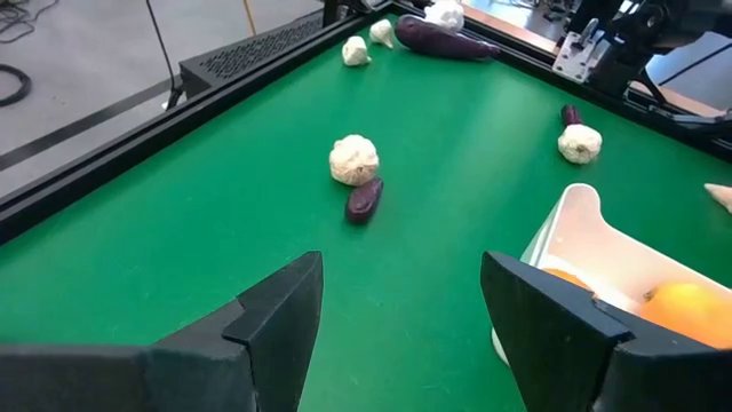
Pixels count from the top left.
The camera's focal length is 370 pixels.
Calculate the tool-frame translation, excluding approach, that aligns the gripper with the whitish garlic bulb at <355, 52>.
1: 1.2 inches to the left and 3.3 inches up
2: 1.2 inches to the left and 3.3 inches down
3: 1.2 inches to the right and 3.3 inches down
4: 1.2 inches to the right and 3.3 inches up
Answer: 1
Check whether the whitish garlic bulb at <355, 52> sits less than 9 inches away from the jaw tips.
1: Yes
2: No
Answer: 2
